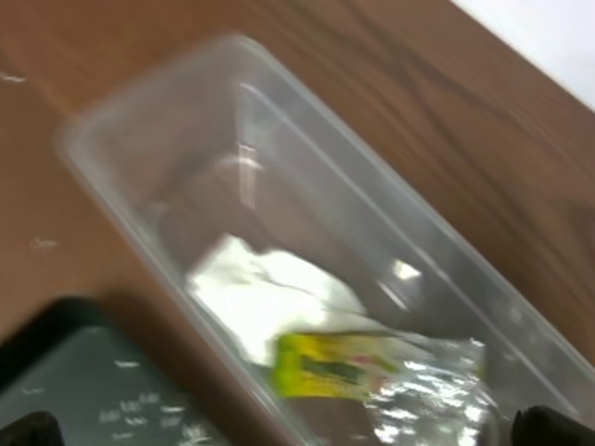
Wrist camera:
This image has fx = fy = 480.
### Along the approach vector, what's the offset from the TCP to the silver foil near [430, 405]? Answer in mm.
roughly 163 millimeters

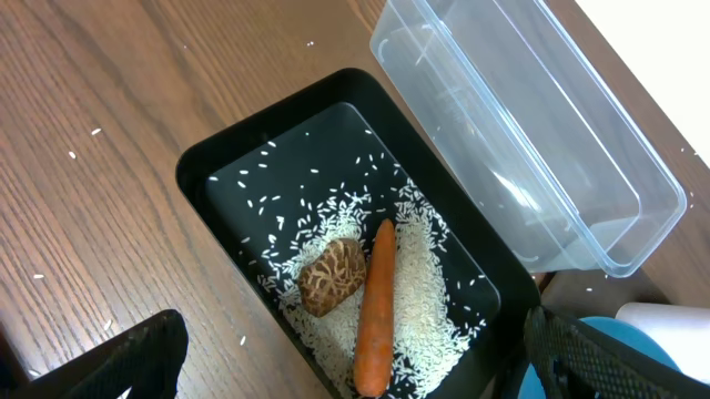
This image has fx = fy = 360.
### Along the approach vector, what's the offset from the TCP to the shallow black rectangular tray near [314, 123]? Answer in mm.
roughly 259 millimeters

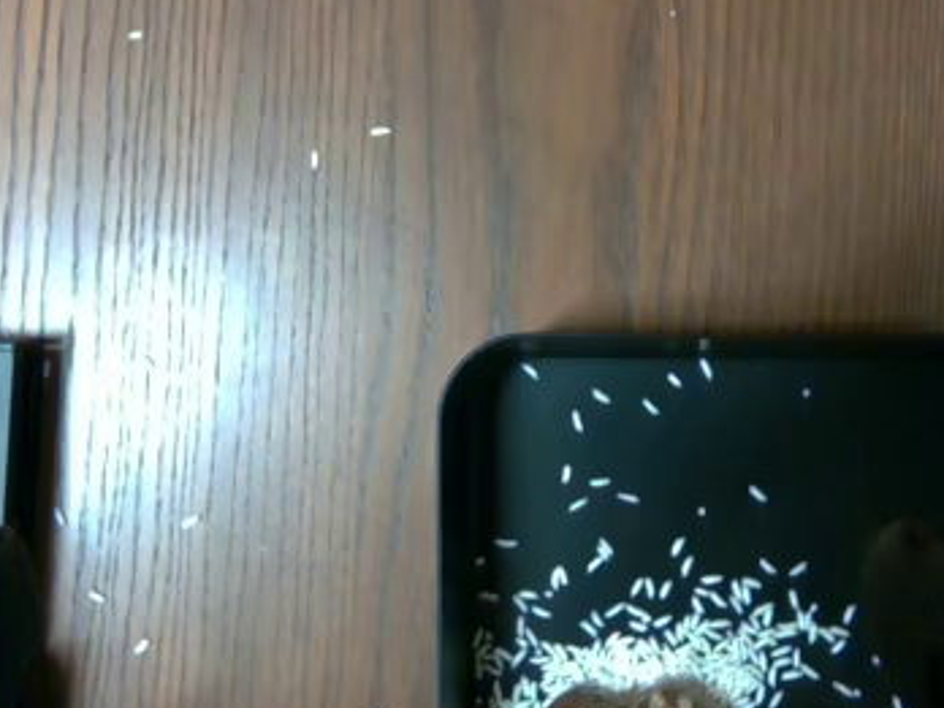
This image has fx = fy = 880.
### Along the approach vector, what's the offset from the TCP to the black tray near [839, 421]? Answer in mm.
roughly 164 millimeters

